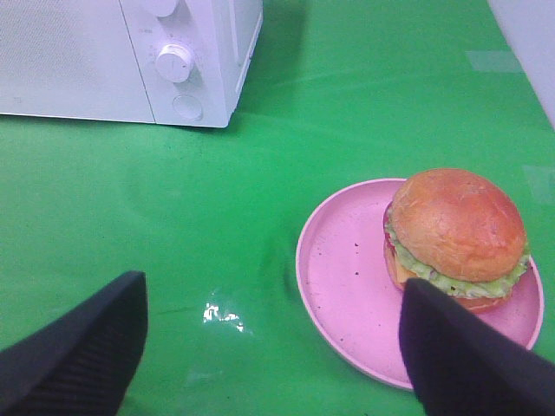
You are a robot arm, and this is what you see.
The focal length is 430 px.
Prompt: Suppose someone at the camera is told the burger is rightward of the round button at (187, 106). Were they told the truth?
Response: Yes

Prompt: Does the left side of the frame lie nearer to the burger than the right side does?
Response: No

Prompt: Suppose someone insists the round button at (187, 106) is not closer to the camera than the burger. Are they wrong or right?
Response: Right

